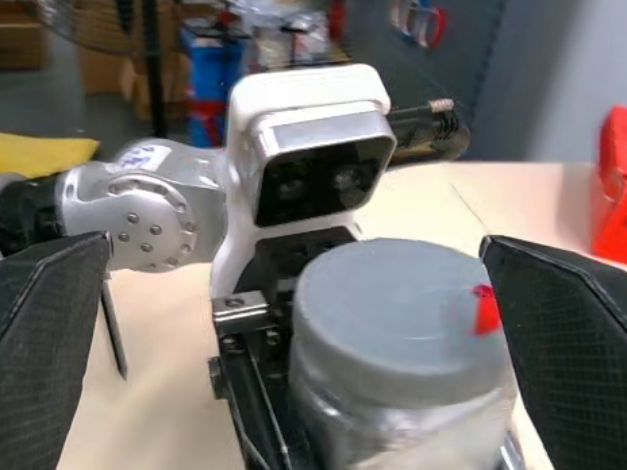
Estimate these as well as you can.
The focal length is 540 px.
Query: When you look at this picture and think about how far things are from the camera, which would you say is nearer, the surface at <58, 288> or the surface at <345, 192>?
Result: surface at <58, 288>
Query: distance camera the surface at <607, 177>
Measure in millimetres. Leave out the unit.
Result: 575
Query: Would you say the surface at <383, 443> or the surface at <62, 230> is farther from the camera?
Result: surface at <62, 230>
Query: Could you estimate how far the surface at <383, 447> is from the camera in millimetres? Leave out the unit.
Result: 109
Query: Is the surface at <374, 462> in excess of 200mm from the lens? (Y/N)
Result: N.
